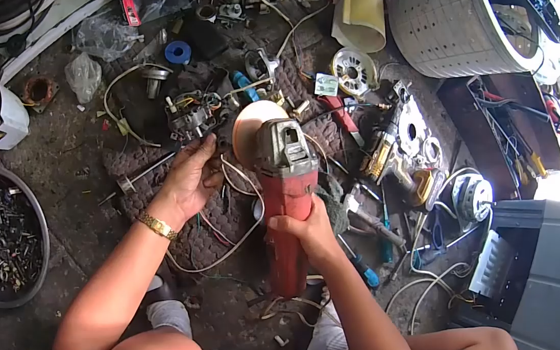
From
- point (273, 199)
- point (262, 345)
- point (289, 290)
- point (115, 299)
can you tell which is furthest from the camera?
point (262, 345)

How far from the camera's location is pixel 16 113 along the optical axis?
445mm

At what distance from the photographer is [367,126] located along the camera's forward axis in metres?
0.730

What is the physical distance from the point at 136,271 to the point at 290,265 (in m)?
0.211

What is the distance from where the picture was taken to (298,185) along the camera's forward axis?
1.308ft

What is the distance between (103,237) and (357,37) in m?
0.744

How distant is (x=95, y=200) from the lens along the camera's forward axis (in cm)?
56.4

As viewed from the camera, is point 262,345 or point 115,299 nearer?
point 115,299

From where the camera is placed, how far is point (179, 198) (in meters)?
0.386

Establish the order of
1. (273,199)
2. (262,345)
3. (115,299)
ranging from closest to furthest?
(115,299), (273,199), (262,345)

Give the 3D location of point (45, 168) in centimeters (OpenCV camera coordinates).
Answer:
(-49.0, -1.9, 53.2)

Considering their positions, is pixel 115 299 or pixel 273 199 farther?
pixel 273 199

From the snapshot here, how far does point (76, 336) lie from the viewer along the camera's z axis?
0.882ft

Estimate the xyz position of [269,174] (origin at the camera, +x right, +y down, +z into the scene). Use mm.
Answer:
(-14, -1, 399)

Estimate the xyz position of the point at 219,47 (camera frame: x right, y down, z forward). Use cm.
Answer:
(-11.4, -26.0, 59.4)

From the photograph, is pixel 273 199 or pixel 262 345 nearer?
pixel 273 199

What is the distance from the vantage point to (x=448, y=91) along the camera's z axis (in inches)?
29.99

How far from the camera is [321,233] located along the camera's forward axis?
408 millimetres

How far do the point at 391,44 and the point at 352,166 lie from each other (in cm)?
35.7

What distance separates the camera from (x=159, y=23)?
598mm

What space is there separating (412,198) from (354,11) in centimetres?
44.7

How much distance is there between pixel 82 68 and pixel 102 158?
0.660 ft

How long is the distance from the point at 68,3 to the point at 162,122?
1.133ft
